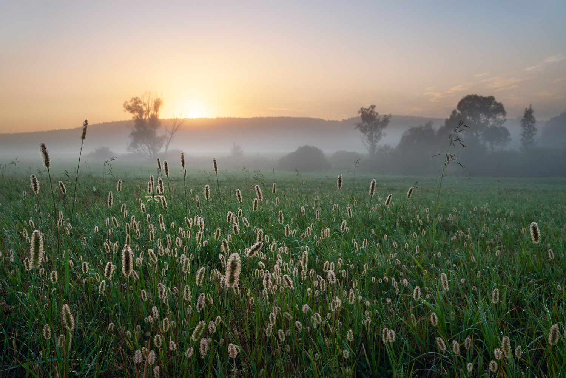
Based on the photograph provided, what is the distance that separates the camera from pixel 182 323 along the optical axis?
6.74 feet

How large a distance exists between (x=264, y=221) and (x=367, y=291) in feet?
9.17

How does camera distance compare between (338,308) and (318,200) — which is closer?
(338,308)

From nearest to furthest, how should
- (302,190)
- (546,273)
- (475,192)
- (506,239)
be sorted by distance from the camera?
1. (546,273)
2. (506,239)
3. (302,190)
4. (475,192)

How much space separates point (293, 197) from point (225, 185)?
8872 millimetres

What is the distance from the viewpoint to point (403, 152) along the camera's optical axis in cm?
6762

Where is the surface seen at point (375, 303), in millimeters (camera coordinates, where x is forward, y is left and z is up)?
(2408, -785, -977)

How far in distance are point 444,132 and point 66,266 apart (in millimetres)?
75866

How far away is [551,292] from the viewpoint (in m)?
2.82

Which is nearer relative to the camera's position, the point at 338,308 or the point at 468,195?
the point at 338,308

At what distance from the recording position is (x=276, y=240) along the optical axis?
4.20 m

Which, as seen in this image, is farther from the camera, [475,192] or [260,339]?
[475,192]

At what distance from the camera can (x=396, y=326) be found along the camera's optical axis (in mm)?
2309

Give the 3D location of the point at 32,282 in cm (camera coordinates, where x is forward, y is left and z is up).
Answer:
(215, 190, -71)

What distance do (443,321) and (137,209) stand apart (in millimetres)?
5532

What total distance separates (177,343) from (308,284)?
1217mm

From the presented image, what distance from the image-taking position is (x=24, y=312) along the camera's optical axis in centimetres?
209

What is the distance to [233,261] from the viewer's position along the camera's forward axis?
4.83ft

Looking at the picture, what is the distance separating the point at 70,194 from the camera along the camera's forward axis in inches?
330

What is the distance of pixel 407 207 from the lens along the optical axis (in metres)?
6.80

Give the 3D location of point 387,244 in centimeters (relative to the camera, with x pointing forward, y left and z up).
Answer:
(393, -145, -77)

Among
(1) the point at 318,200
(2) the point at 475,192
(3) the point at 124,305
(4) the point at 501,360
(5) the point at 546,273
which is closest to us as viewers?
(4) the point at 501,360

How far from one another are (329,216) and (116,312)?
13.6ft
